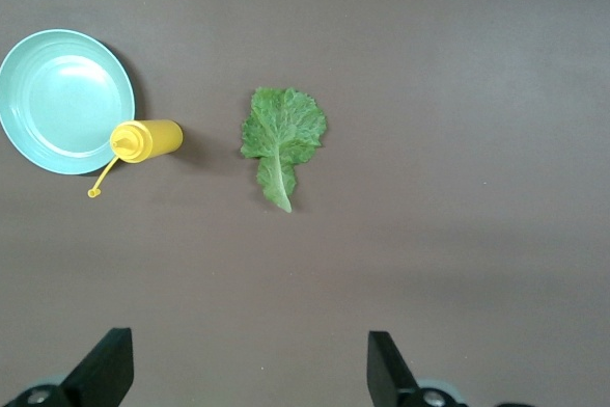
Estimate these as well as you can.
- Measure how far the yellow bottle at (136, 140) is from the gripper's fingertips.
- Approx. 330 mm
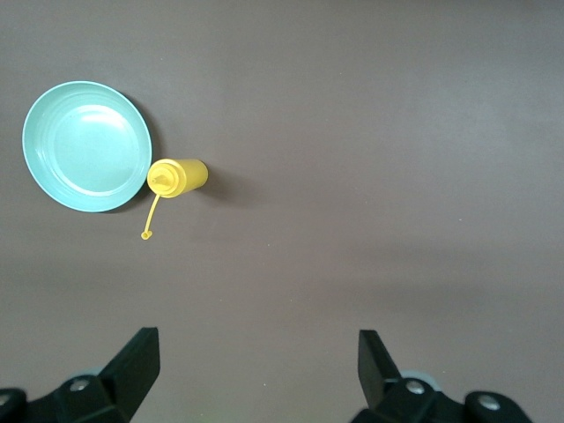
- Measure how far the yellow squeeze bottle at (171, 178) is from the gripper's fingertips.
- Approx. 293 mm
